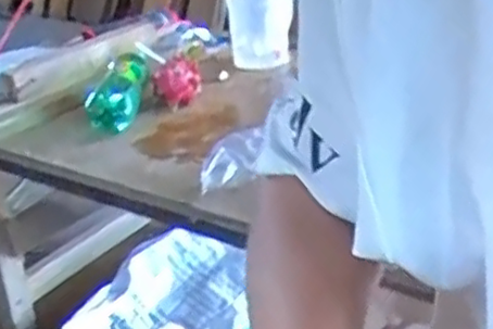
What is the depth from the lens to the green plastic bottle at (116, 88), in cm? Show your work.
Opposite edges: (144, 57), (95, 127)
Actual span across the view ~ 16.5 cm
Span in the image = sqrt((144 - 95)**2 + (127 - 57)**2) = 85 px
Focal length ~ 730 px
Distance from the camera = focal length * actual span / span in the image = 730 * 16.5 / 85 = 141.7 cm
